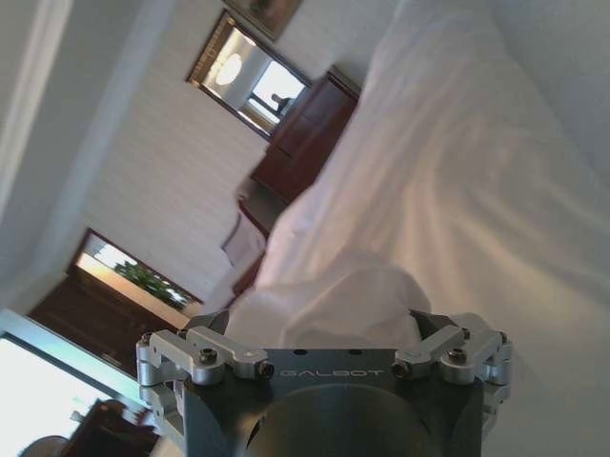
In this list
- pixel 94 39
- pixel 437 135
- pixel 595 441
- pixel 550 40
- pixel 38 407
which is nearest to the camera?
pixel 595 441

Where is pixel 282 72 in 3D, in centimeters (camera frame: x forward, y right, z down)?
(333.3, -16.3, -141.6)

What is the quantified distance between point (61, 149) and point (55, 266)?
2.066 meters

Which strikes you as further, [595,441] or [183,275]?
[183,275]

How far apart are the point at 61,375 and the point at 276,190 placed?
3.687 metres

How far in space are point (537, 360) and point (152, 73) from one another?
3939 millimetres

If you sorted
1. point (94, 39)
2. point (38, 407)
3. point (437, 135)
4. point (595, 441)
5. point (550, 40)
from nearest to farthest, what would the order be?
1. point (595, 441)
2. point (437, 135)
3. point (550, 40)
4. point (94, 39)
5. point (38, 407)

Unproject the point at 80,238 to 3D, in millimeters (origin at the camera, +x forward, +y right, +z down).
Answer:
(4593, -2727, 97)

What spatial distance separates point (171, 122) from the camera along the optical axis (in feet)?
12.186

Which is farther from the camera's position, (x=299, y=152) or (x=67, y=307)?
(x=67, y=307)

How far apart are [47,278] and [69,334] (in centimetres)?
90.9

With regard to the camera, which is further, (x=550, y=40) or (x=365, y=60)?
(x=365, y=60)

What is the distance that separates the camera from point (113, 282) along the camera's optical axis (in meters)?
5.111

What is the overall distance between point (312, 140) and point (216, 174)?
126.0cm

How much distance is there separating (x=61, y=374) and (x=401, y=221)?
5.481 meters

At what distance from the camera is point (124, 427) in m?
3.050

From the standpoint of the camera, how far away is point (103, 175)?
4111 mm

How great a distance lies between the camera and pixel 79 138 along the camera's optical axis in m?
3.722

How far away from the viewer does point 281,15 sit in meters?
3.127

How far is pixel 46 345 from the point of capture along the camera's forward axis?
449.2cm

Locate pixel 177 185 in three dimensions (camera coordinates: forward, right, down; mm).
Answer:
(4053, -1336, -496)

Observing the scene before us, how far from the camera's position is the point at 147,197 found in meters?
4.177

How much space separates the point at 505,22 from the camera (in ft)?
3.373
